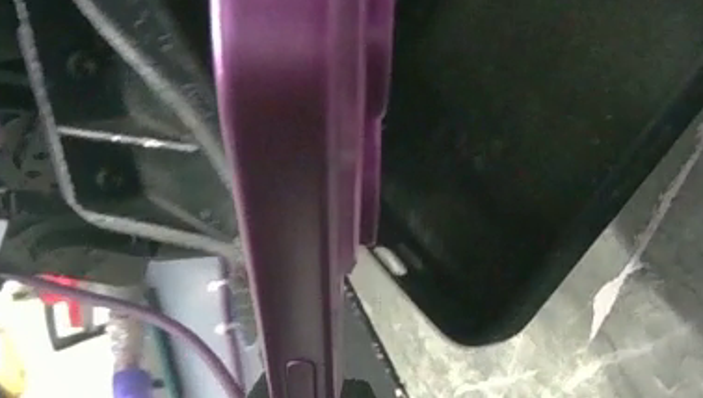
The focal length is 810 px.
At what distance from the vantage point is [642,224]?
204 millimetres

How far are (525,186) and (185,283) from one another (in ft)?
1.71

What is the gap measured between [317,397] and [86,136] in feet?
0.42

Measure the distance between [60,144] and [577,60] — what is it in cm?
12.4

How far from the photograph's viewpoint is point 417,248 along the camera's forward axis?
0.20 meters

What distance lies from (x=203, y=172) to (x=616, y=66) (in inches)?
3.58

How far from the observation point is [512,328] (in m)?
0.18

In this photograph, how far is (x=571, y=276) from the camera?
0.23m

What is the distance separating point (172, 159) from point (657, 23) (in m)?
0.11

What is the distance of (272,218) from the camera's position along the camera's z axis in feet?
0.23

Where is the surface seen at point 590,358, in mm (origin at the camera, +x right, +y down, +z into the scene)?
(67, 45, 223)

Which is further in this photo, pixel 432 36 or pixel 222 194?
pixel 432 36

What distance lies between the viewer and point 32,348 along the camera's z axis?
3.00 m

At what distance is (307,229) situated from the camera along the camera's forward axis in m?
0.07

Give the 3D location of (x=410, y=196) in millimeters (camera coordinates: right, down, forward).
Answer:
(15, 0, 208)

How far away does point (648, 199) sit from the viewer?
20.2 cm

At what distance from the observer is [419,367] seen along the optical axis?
1.039 feet

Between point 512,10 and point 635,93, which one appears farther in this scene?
point 512,10

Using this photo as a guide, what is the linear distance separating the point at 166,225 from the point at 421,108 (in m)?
0.07

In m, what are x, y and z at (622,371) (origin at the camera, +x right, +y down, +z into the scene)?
(0.072, 0.046, 0.212)
